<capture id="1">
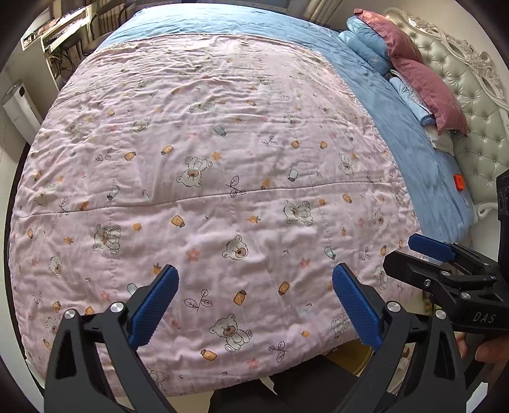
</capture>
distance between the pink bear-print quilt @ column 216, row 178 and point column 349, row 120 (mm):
418
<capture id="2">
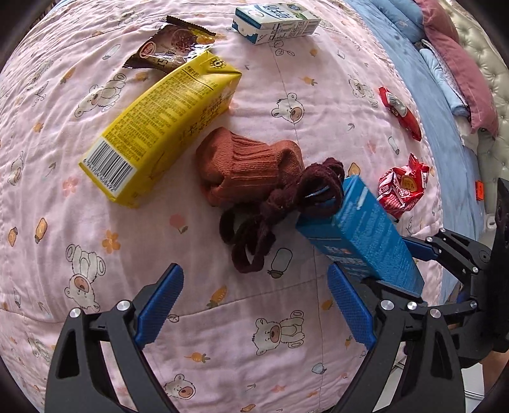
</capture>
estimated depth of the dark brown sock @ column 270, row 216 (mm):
120
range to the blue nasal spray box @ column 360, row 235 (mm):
114
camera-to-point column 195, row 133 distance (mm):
136
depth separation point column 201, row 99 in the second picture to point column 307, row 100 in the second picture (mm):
76
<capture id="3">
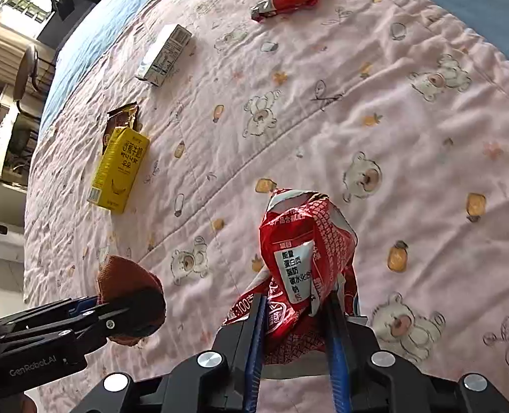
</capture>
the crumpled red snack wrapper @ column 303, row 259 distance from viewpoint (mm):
97
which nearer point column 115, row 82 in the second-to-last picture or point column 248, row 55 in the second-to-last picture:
point column 115, row 82 in the second-to-last picture
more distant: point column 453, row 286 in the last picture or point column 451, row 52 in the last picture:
point column 451, row 52 in the last picture
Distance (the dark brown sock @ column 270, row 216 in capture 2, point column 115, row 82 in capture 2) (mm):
199
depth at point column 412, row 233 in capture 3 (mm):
210
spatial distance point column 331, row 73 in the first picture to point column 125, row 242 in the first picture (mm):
835
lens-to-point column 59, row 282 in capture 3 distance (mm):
510
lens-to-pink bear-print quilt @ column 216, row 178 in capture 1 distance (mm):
308
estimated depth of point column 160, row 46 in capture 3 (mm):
456
